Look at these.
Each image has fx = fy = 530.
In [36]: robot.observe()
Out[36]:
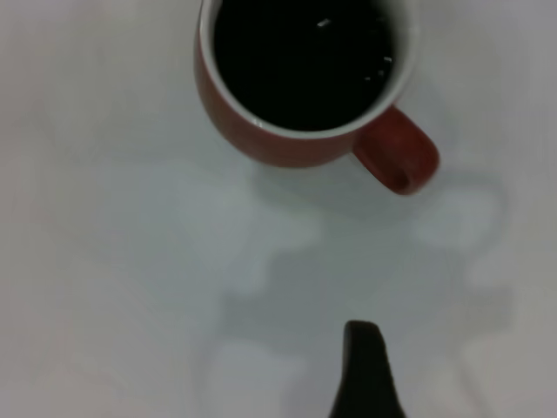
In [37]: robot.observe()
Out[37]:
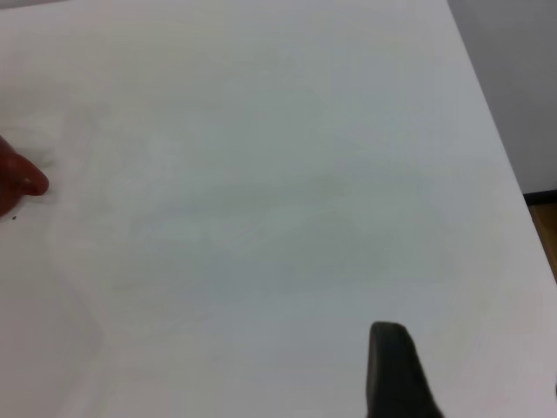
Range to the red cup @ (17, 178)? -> Approximately 47.8 cm.
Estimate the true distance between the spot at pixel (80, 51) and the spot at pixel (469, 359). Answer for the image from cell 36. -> Approximately 22.9 cm.
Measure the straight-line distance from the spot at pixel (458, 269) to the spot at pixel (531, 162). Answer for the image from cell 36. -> Approximately 6.2 cm.
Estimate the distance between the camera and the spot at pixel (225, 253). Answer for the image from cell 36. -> Approximately 24.3 cm.
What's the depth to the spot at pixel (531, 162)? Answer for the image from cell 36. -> Approximately 25.6 cm.
